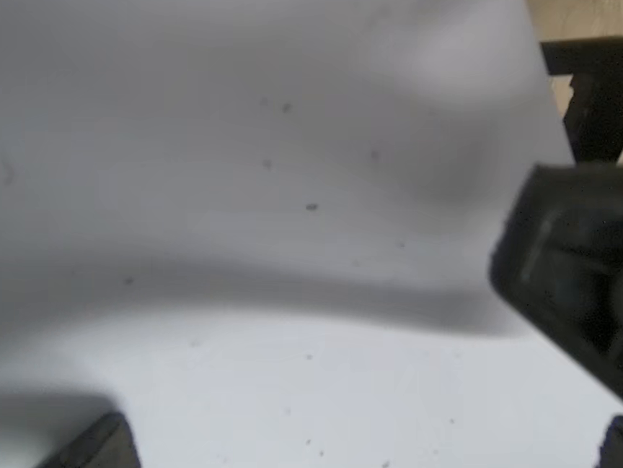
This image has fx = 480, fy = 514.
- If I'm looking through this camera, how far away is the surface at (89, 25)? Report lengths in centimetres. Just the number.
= 7
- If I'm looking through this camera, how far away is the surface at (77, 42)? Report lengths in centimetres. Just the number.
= 7
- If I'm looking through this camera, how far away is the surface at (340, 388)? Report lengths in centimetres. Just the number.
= 12
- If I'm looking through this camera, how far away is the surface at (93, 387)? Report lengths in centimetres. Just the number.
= 9
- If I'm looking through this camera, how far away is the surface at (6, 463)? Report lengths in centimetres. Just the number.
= 8
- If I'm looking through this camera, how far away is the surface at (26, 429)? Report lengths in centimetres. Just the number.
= 8
